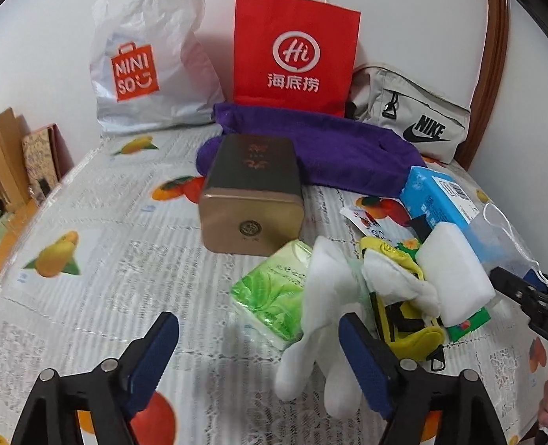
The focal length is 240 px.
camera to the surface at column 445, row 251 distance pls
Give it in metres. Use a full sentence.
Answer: The surface at column 445, row 251 sits 0.169 m from the camera.
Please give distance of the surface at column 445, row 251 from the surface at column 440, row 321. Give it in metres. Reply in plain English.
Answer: Straight-line distance, the surface at column 445, row 251 to the surface at column 440, row 321: 0.062 m.
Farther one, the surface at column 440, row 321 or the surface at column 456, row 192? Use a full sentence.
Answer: Out of the surface at column 440, row 321 and the surface at column 456, row 192, the one further from the camera is the surface at column 456, row 192.
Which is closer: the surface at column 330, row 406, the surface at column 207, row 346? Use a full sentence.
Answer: Between the surface at column 330, row 406 and the surface at column 207, row 346, the lens is nearest to the surface at column 330, row 406.
